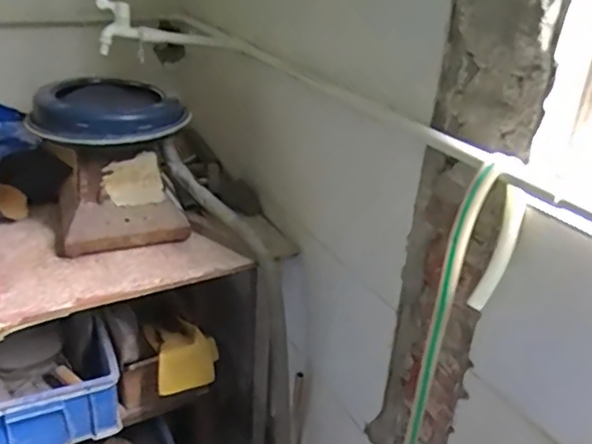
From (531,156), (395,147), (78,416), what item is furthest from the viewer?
(78,416)

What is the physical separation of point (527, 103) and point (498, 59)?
6.8 centimetres

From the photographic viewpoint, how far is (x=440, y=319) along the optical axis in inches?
28.65

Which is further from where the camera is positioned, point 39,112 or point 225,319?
point 225,319

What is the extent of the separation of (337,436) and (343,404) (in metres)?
0.09

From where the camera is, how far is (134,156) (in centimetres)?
109.5

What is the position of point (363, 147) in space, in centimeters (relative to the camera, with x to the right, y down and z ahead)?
(12.4, -13.7, 104.7)

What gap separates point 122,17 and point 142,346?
0.79m

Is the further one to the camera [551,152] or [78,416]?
[78,416]

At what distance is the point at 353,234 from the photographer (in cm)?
110.5

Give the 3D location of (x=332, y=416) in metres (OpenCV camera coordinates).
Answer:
(0.079, 0.419, 1.240)

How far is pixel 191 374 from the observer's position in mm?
1316

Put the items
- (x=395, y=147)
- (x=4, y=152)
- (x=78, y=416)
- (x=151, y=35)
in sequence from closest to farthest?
(x=395, y=147) → (x=151, y=35) → (x=78, y=416) → (x=4, y=152)

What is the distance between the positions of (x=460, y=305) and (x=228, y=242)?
0.52 meters

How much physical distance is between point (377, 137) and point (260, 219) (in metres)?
0.40

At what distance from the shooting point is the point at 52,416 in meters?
1.22

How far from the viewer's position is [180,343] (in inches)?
52.58

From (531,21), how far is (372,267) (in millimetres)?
593

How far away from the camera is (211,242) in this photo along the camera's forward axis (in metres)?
1.18

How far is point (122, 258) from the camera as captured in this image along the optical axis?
109.6cm

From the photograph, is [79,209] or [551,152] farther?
[79,209]

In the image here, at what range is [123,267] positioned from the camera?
1.06 m

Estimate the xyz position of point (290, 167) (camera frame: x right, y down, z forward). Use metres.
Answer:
(-0.012, -0.116, 1.231)
